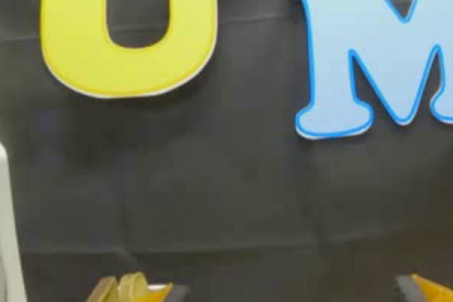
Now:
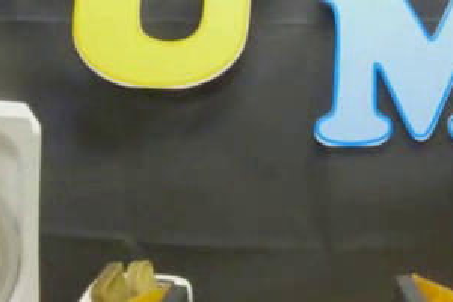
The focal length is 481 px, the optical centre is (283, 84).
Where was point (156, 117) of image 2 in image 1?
[134, 125]
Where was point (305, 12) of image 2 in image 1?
[274, 6]
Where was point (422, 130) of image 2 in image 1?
[404, 114]
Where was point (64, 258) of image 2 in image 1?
[60, 276]
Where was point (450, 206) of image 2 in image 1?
[442, 189]
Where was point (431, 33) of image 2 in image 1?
[403, 15]
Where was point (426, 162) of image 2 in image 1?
[412, 146]
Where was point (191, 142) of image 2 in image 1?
[172, 148]
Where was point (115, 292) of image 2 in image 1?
out of view
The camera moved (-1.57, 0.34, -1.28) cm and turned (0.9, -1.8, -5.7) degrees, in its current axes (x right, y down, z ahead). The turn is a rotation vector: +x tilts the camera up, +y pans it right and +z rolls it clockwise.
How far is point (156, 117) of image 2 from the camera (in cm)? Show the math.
In image 1: (134, 125)
Lens distortion: too large to triangulate
Depth: about 76.5 cm
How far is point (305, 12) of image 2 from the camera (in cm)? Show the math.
In image 1: (274, 6)
Lens distortion: too large to triangulate
Depth: about 79.6 cm
